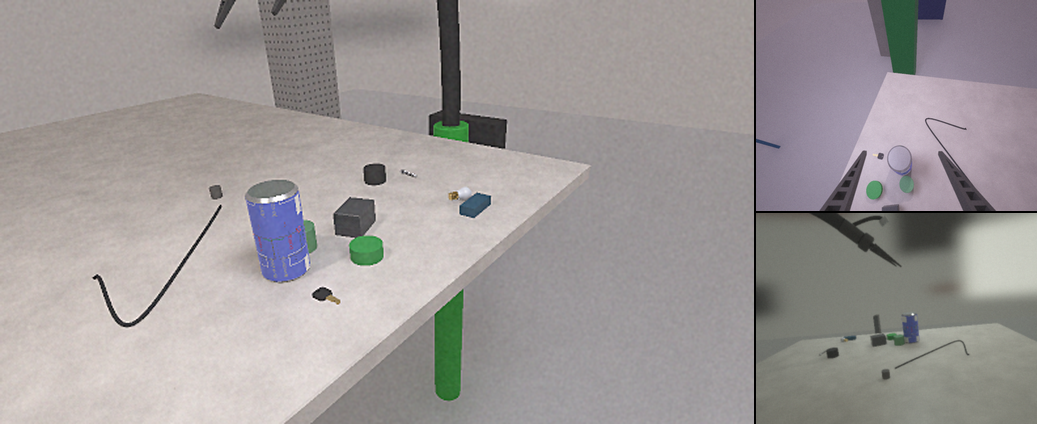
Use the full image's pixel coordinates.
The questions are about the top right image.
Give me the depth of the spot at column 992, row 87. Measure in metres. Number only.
0.553

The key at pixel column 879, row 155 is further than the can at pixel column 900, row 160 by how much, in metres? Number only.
0.125

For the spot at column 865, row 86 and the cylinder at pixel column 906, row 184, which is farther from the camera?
spot at column 865, row 86

